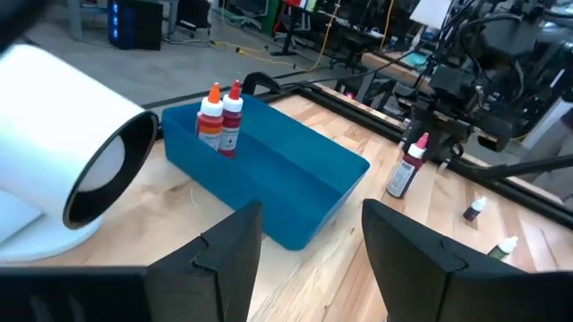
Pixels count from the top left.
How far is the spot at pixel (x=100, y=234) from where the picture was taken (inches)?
11.0 inches
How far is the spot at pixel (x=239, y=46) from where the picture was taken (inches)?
158.4 inches
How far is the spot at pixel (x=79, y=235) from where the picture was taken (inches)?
10.4 inches
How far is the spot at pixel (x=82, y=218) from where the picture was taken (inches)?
8.9 inches
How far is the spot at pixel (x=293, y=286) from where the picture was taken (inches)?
11.8 inches
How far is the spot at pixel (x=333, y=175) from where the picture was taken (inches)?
18.5 inches
